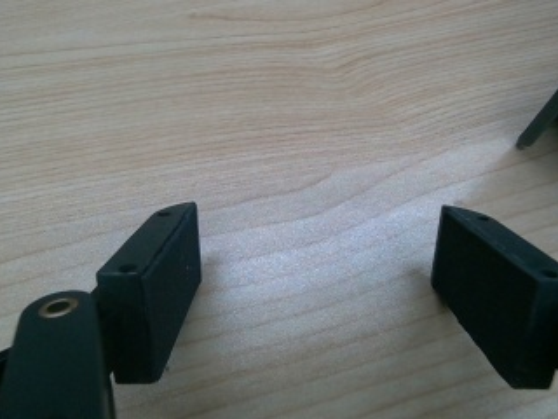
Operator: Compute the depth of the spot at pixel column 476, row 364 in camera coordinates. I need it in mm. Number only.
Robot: 96
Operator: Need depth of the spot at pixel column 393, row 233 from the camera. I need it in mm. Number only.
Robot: 115
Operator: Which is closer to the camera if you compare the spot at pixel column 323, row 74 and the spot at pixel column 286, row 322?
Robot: spot at pixel column 286, row 322
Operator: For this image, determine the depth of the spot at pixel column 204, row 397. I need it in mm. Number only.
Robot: 93
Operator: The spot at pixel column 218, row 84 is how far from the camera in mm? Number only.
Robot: 146
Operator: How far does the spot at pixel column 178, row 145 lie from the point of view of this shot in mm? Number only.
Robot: 131
